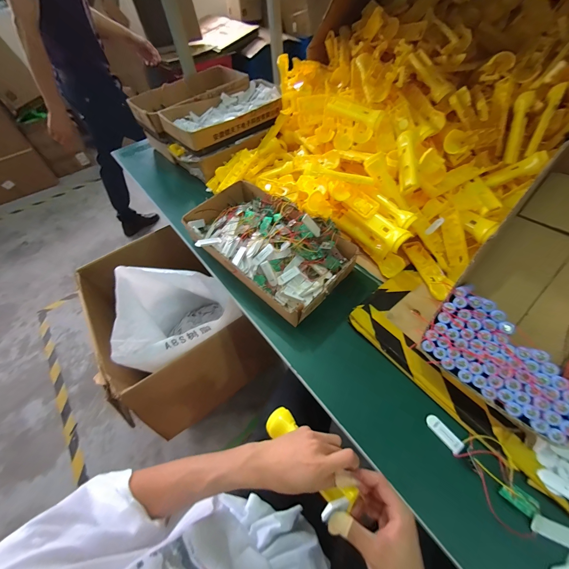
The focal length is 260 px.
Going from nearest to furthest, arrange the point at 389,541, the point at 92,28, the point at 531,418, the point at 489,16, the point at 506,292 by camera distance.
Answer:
the point at 389,541
the point at 531,418
the point at 506,292
the point at 489,16
the point at 92,28

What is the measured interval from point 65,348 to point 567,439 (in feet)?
6.046

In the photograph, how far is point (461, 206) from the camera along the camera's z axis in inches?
22.05

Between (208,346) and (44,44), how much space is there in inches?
54.62

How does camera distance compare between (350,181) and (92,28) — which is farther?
(92,28)

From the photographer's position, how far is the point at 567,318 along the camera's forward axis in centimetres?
41.3

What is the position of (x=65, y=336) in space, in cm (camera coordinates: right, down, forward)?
(-118.4, 28.2, 140.3)

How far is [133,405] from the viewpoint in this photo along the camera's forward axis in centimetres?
74.1

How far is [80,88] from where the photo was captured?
130.3 centimetres

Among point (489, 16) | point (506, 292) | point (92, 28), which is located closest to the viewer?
point (506, 292)

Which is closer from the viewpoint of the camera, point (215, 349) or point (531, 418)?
point (531, 418)

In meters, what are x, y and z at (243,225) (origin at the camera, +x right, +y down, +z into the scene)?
(-0.103, -0.150, 0.656)

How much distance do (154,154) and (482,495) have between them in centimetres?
130.8

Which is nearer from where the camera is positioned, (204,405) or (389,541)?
(389,541)

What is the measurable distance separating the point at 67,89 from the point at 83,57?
16.7cm

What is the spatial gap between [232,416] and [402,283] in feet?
3.249

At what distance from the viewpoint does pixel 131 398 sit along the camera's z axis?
0.727 meters

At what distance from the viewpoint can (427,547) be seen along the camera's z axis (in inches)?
18.33

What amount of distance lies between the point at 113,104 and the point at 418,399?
1.995 meters

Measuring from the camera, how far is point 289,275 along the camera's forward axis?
1.906 ft

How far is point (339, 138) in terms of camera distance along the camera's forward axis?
70.1 cm

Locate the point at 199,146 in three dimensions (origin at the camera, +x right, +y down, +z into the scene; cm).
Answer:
(-25.8, -41.9, 78.8)

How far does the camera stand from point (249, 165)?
78.8 cm
